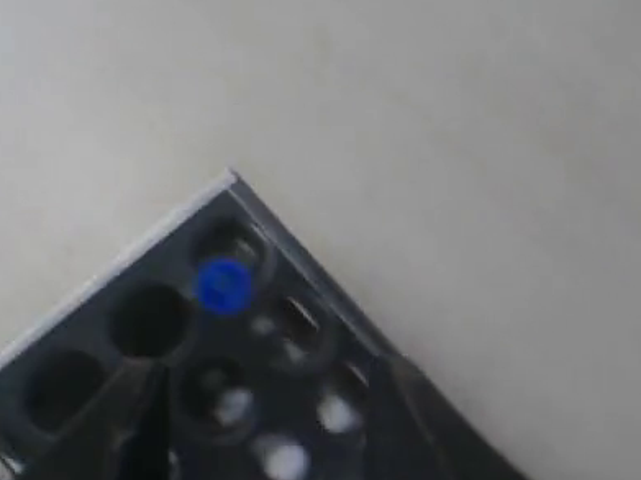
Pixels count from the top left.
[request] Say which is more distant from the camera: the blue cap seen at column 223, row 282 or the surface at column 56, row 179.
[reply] The surface at column 56, row 179 is the farther one.
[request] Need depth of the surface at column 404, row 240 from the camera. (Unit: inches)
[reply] 11.4 in, roughly.
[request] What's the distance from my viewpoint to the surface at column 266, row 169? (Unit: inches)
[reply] Estimated at 11.2 in.
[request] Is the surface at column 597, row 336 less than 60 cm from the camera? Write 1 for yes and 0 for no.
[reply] 1
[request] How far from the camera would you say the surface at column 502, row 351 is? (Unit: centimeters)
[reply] 29.0 cm.
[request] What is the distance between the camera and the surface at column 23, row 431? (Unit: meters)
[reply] Estimated at 0.189 m.
